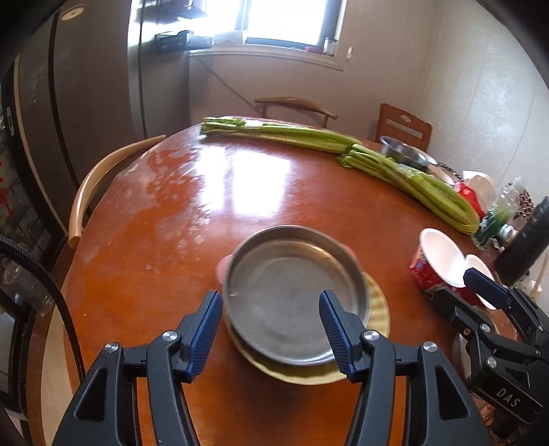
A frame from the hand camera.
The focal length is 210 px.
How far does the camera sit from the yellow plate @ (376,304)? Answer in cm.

The yellow plate @ (376,304) sits about 18.4 cm away.

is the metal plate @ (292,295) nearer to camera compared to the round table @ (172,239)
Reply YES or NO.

YES

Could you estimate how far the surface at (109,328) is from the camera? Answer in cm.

It's about 15.7 cm away.

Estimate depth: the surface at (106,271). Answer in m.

Somewhere near 0.198 m.

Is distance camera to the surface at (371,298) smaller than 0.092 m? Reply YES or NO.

NO

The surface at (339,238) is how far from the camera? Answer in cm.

29.1 cm from the camera.

